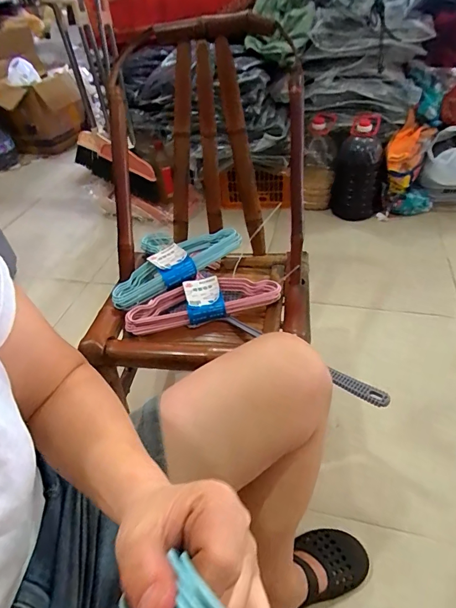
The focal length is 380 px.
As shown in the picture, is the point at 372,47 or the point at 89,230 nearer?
the point at 372,47

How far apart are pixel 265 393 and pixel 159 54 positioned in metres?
1.590

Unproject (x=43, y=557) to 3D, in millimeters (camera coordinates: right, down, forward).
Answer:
(-170, 233, 354)

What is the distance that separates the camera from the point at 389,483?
76.9cm

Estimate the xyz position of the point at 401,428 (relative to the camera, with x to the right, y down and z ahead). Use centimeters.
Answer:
(38.1, 27.3, 84.3)

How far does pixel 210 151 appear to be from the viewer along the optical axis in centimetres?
81.2

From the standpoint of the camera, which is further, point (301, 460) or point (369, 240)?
point (369, 240)

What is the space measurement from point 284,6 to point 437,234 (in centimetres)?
100.0

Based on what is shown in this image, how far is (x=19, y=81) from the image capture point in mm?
2169

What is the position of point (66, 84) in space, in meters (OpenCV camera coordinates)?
(-1.003, -1.360, 2.386)

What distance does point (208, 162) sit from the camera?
82.3cm

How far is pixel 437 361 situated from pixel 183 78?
86.5 centimetres

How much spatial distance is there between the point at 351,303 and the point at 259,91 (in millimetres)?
761

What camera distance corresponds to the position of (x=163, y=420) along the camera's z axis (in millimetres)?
445

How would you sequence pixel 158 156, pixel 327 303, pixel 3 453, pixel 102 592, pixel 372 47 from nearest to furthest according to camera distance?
pixel 3 453, pixel 102 592, pixel 327 303, pixel 372 47, pixel 158 156

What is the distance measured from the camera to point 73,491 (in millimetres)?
421

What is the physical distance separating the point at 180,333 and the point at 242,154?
1.252 ft

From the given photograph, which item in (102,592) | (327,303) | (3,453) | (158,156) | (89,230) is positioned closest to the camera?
(3,453)

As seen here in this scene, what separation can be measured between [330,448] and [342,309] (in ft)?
1.483

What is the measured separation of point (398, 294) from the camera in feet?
3.866

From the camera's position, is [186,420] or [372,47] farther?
[372,47]

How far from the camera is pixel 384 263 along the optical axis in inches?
50.25

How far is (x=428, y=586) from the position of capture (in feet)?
2.132
